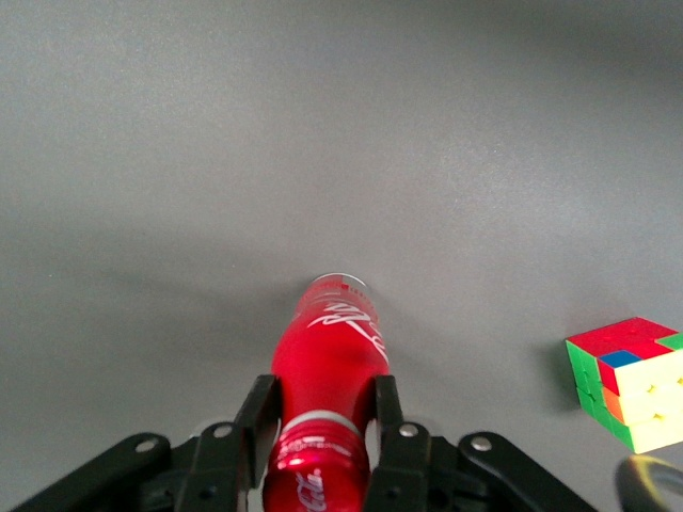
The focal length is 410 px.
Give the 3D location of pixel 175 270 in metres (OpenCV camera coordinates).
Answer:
(-0.118, 0.010, 0.283)

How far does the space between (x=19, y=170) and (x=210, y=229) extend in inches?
5.23

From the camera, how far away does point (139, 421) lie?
29.8 centimetres

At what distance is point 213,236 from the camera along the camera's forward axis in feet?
0.918

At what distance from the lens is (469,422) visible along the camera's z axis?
0.301 metres

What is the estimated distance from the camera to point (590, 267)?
11.25 inches

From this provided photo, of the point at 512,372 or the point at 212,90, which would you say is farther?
the point at 512,372

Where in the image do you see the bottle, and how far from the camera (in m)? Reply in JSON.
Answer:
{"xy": [326, 400], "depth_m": 0.129}

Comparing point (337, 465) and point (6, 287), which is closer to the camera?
point (337, 465)

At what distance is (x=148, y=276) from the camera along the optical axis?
0.929 ft

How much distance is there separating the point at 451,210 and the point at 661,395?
16.6 centimetres

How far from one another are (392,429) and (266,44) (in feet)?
0.812

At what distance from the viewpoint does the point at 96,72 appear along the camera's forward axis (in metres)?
0.264

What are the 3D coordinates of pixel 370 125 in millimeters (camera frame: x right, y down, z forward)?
(16, -86, 271)

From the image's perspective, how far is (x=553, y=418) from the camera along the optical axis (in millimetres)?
301

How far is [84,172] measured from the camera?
0.896ft

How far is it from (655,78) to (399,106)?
170 millimetres

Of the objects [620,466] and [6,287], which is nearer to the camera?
[6,287]

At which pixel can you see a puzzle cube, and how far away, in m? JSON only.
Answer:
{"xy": [630, 382], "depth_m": 0.240}
